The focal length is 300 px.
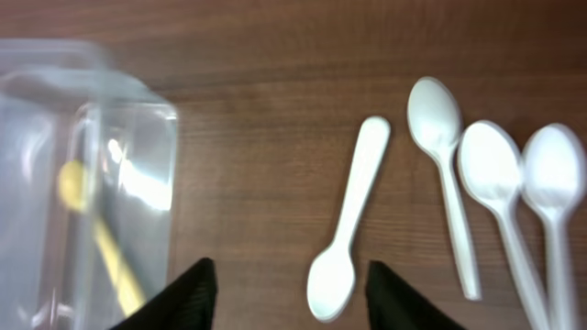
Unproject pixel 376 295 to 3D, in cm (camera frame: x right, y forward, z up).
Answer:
(2.4, 8.3, -3.7)

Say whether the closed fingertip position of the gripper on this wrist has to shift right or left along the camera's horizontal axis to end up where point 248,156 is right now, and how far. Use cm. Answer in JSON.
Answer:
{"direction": "left", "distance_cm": 3.6}

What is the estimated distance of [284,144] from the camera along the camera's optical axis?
249 millimetres

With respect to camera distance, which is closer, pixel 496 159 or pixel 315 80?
pixel 496 159

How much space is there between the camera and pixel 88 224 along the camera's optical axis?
0.278 metres

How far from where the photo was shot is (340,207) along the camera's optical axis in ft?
0.780

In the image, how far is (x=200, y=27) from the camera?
0.888ft

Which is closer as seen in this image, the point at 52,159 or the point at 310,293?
the point at 310,293

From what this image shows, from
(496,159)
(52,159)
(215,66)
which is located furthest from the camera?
(52,159)

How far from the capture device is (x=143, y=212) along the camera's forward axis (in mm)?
268

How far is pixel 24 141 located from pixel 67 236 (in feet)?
0.355

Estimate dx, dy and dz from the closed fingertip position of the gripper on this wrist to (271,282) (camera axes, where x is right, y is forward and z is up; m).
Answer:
(-0.015, 0.149, -0.063)

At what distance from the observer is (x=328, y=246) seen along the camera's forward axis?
0.238 m

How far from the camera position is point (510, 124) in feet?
0.719

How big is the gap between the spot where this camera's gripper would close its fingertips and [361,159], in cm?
15.6

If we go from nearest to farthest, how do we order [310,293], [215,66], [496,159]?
[496,159], [310,293], [215,66]

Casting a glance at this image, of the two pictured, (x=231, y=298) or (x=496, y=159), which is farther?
(x=231, y=298)

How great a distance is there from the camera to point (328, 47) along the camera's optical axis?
248 mm

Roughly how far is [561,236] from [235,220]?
0.243 m

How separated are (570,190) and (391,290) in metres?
0.211

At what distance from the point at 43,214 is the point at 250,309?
0.224 m

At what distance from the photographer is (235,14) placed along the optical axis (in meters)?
0.265

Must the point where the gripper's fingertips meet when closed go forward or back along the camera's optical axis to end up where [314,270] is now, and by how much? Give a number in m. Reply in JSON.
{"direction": "forward", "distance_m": 0.142}

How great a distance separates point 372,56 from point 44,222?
0.342 metres

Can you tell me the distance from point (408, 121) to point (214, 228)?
0.183m

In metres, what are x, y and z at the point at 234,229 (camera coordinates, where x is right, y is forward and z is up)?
(-0.048, 0.252, -0.056)

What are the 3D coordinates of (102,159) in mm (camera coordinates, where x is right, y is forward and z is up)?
(-178, 279, 4)
